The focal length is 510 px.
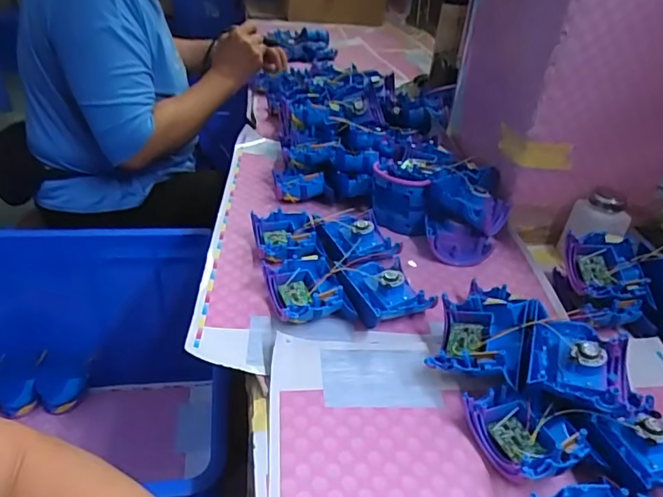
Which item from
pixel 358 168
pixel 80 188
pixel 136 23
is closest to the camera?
pixel 358 168

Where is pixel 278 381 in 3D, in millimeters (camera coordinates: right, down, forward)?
(-49, 123, 472)

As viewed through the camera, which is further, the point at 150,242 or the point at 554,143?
the point at 150,242

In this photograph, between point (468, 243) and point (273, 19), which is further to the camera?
point (273, 19)

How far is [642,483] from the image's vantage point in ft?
1.27

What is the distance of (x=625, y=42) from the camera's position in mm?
576

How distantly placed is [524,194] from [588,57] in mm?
174

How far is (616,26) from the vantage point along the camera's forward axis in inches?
22.28

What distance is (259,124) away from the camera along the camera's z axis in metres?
1.03

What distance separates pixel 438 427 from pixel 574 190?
395 millimetres

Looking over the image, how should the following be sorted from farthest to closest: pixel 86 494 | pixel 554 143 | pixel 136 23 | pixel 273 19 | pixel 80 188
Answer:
pixel 273 19 > pixel 80 188 > pixel 136 23 > pixel 554 143 > pixel 86 494

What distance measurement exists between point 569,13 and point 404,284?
0.34 meters

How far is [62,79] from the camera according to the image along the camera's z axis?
2.664 feet

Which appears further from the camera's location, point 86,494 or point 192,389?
point 192,389

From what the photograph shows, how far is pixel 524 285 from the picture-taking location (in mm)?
634

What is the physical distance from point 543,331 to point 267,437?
266 millimetres

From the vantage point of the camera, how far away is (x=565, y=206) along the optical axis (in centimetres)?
69.0

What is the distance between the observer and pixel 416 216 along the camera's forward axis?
681 millimetres

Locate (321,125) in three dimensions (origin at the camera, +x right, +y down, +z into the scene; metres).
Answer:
(-0.015, -0.186, 0.775)

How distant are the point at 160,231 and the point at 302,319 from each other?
434 millimetres

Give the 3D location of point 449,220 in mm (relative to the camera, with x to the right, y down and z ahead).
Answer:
(149, -35, 655)

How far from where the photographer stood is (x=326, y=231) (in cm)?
61.5

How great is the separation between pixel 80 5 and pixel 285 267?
56.6cm
